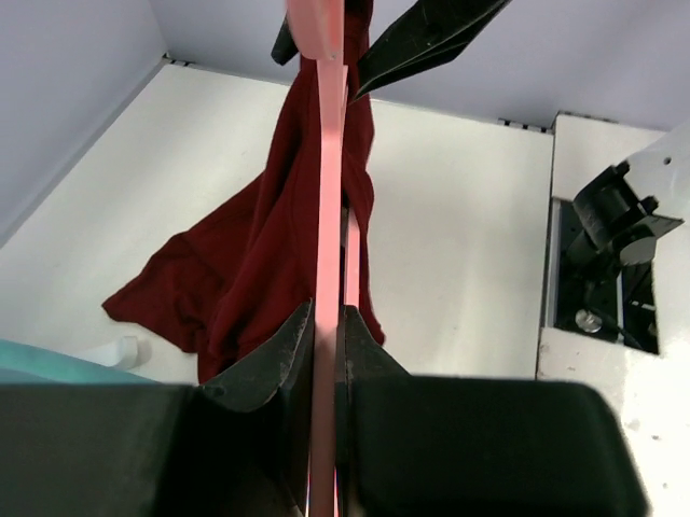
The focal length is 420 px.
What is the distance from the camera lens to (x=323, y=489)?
0.326ft

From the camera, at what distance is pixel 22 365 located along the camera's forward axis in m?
0.23

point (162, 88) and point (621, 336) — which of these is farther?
point (162, 88)

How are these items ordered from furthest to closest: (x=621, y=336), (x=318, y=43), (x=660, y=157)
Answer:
(x=621, y=336) > (x=660, y=157) > (x=318, y=43)

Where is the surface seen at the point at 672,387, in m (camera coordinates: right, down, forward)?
(0.356, 0.132, 0.448)

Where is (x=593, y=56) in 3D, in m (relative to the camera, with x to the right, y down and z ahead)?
(0.363, -0.300, 0.598)

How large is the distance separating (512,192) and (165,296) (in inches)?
19.06

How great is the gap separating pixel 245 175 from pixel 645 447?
24.97 inches

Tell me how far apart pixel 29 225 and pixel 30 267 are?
76 mm

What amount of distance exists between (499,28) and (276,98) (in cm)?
36.4

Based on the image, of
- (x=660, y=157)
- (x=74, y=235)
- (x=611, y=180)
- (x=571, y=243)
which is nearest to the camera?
(x=660, y=157)

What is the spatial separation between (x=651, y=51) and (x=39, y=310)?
0.88m

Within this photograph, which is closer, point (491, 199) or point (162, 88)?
point (491, 199)

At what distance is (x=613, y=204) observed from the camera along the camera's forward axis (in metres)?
0.41

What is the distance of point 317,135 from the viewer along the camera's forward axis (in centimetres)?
17.1

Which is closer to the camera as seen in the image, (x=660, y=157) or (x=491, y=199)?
(x=660, y=157)

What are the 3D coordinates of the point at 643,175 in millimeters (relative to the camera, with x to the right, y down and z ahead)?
(286, -85, 394)

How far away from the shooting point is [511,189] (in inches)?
23.67

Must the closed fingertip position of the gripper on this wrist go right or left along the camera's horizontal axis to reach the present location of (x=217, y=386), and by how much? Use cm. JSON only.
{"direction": "left", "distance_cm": 1.7}

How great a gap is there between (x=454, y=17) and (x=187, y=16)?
0.75m

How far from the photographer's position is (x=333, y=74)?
130 millimetres

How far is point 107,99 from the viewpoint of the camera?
705 mm

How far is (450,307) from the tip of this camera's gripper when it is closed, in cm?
38.2

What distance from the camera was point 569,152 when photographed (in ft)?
2.08

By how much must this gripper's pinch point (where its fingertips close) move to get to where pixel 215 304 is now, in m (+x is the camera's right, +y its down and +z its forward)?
(-0.139, 0.028, 0.336)

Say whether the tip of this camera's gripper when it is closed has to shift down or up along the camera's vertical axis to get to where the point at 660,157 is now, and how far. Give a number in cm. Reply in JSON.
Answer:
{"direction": "up", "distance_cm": 11.5}

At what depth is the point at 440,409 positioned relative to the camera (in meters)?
0.03
